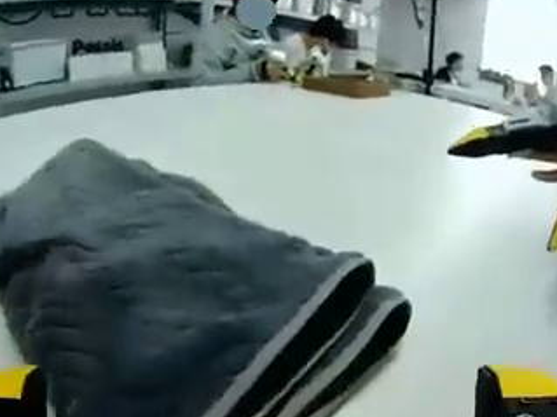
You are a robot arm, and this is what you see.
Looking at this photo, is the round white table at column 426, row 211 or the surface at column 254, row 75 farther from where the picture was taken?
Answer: the surface at column 254, row 75
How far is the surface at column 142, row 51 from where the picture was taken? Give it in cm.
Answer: ~233.9 centimetres
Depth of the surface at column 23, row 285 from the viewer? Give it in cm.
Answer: ~18.9 centimetres
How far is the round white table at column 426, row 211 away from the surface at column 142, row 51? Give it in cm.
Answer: ~250.9 centimetres
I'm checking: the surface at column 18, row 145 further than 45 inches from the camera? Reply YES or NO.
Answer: NO
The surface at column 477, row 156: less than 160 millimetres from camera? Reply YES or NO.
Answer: NO
